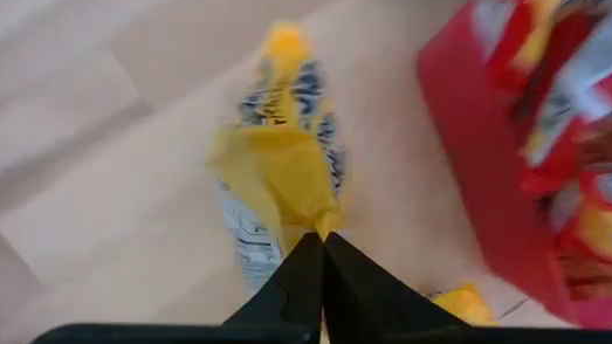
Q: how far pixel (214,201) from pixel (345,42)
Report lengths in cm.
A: 12.6 cm
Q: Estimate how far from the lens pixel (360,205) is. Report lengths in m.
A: 0.241 m
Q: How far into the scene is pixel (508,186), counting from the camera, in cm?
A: 20.4 cm
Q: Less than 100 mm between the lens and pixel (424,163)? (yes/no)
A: No
